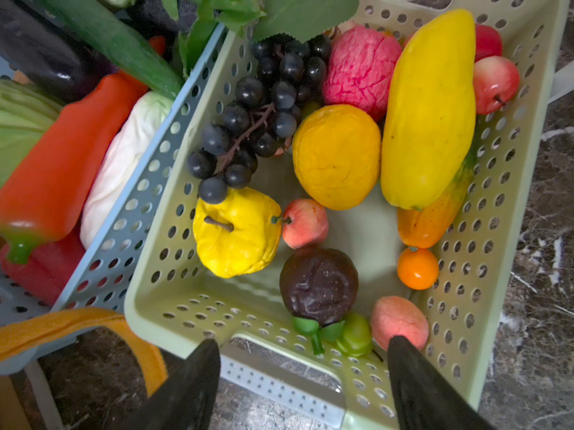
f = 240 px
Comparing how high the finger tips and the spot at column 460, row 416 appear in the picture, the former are higher.
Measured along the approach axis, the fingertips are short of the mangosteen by 6.5cm.
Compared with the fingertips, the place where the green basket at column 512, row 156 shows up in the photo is higher.
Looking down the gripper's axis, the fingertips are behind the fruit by 9.7cm.
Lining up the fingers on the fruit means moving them 2.3cm to the right and 4.7cm up.
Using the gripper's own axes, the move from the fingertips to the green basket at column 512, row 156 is 14.2cm to the right, 4.6cm up and 9.8cm forward.
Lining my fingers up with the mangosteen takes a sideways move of 1.1cm to the right.
